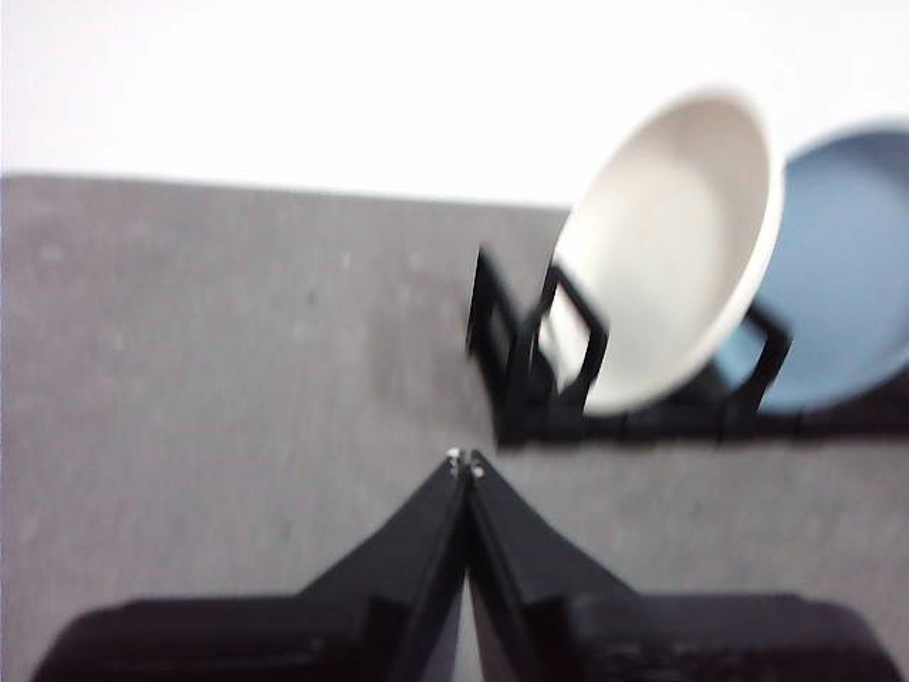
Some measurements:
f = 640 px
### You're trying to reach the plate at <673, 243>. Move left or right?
Hmm, right.

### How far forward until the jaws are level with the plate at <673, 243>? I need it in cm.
Still 29.5 centimetres.

